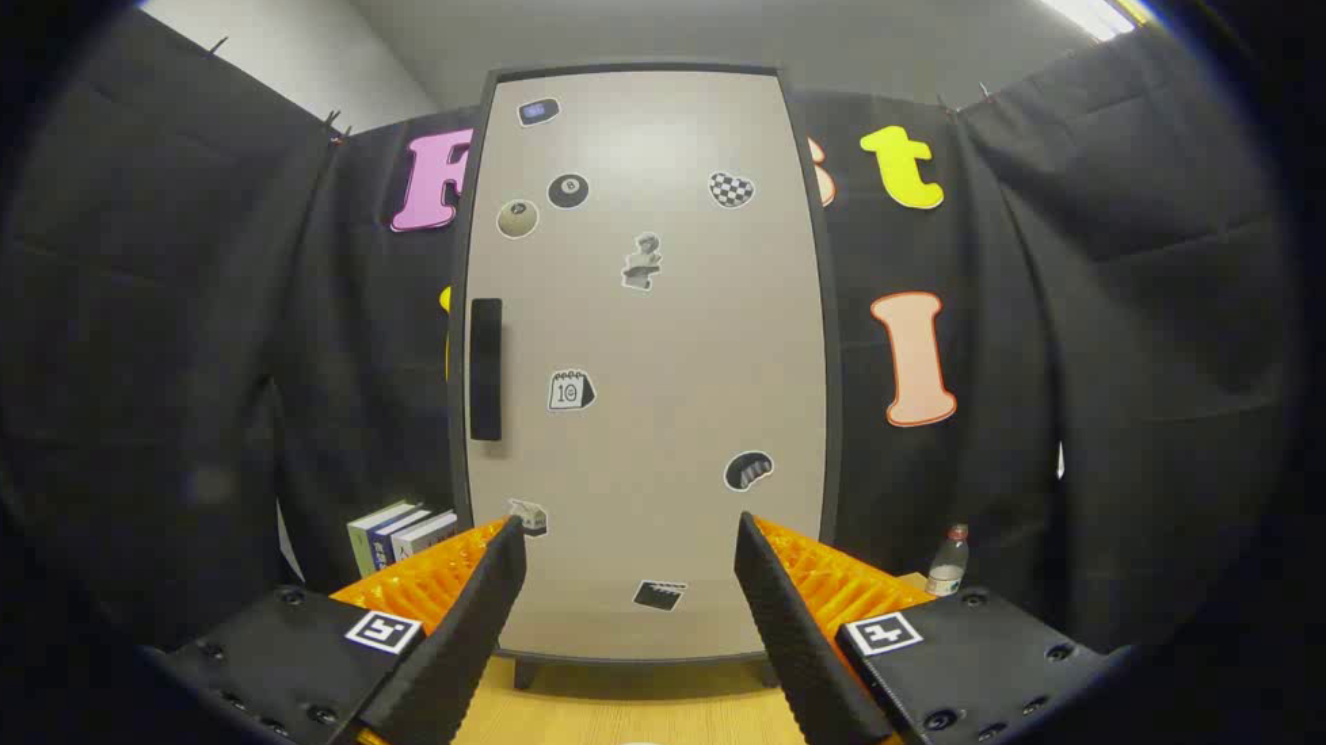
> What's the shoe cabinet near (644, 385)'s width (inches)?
13.7 inches wide.
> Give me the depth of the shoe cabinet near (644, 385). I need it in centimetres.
The depth is 40.2 centimetres.
